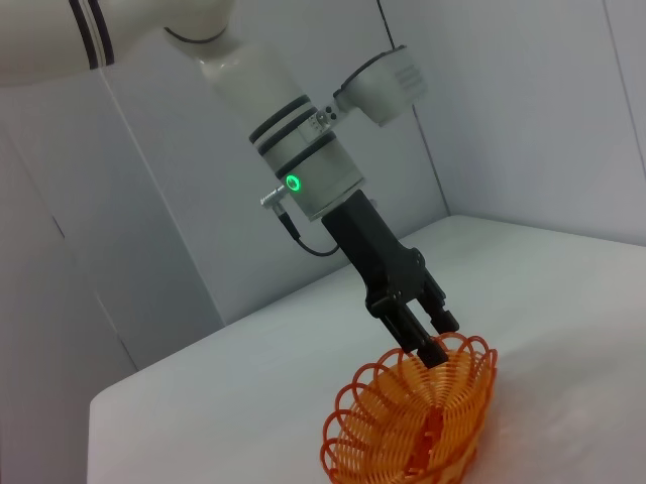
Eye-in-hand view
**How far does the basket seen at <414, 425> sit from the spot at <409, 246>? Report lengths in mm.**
464 millimeters

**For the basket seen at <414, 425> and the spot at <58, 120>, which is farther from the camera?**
The spot at <58, 120>

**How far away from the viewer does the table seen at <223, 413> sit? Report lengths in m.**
0.637 meters

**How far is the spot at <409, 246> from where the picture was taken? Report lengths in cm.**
91.6 centimeters

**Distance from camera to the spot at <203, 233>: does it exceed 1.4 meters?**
No

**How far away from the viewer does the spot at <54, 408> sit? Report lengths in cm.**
117.1 centimeters

